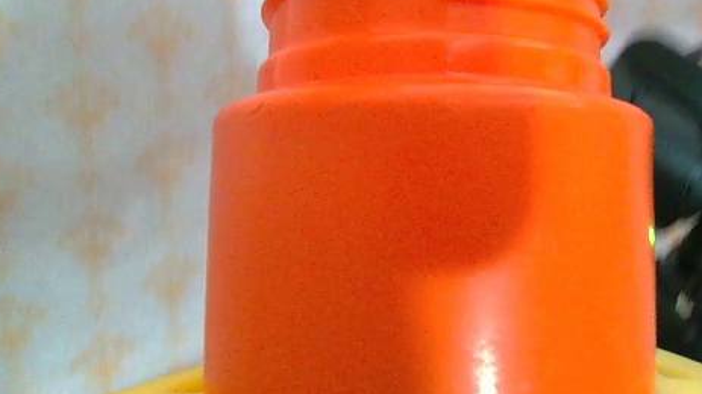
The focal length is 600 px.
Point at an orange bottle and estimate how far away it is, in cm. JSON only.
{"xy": [431, 349], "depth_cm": 5.1}
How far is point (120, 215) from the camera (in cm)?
56.3
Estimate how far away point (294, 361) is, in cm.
5.2
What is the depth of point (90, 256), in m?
0.547
